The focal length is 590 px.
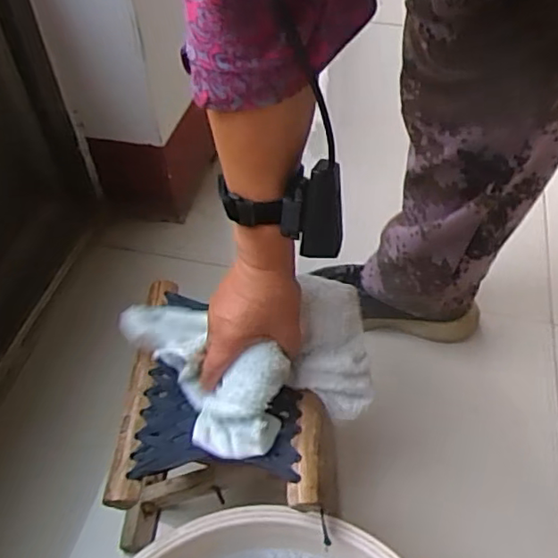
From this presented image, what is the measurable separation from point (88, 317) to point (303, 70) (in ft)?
2.236

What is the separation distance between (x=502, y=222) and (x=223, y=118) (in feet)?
1.181

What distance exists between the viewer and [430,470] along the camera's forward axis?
0.700 meters

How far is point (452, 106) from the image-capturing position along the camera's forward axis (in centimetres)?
52.1

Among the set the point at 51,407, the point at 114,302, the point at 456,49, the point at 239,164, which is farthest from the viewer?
the point at 114,302

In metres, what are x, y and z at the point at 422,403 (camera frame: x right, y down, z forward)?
(0.181, 0.157, 0.749)

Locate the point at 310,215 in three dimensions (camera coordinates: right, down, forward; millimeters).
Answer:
(23, -46, 431)

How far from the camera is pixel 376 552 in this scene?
0.510 m

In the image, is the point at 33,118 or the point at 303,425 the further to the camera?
the point at 33,118

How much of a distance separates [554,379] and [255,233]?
1.662 feet

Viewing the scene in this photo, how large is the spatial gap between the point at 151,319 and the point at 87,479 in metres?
0.588

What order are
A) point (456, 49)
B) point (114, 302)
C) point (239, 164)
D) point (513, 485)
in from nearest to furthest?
point (239, 164) → point (456, 49) → point (513, 485) → point (114, 302)

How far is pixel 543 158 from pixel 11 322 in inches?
29.10

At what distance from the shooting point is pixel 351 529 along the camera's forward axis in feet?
1.706

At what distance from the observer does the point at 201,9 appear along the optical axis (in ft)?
1.097

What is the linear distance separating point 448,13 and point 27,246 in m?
0.653

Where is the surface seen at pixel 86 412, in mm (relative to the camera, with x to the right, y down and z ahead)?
(-321, 221, 1005)

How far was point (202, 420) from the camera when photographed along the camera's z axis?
537mm

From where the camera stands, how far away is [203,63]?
365mm

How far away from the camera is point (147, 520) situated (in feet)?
2.118

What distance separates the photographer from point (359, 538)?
1.696 feet

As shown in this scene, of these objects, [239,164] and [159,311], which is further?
[159,311]

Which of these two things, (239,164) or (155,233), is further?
(155,233)
